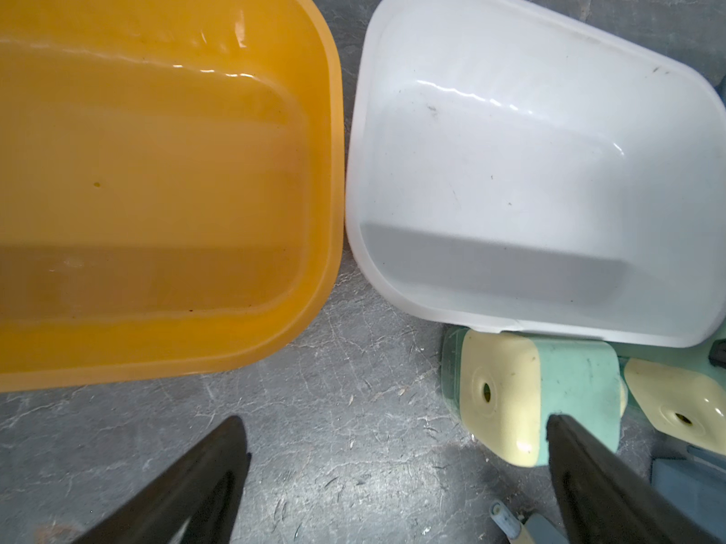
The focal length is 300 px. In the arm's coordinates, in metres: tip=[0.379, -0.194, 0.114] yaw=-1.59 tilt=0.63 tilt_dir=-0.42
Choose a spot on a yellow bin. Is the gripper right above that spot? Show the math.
Yellow bin: pixel (149, 123)
Where the gripper would land: (348, 367)
Error right in the image ≈ -0.114 m
Error up in the image ≈ 0.131 m
Image right, in the arm's axes = (cos(yaw), sin(yaw)) = (cos(-1.59), sin(-1.59)) = (-0.019, -1.000)
Image up, in the arm's axes = (-sin(yaw), cos(yaw)) = (1.000, -0.019)
Move = error right * image right + error up * image up = -0.114 * (-0.019, -1.000) + 0.131 * (1.000, -0.019) = (0.133, 0.112) m
New position = tip + move = (0.379, -0.194) + (0.133, 0.112) = (0.512, -0.082) m
Distance to move = sqrt(0.133^2 + 0.112^2) = 0.174 m
Lined up (within 0.02 m)? 0.174 >= 0.02, so no
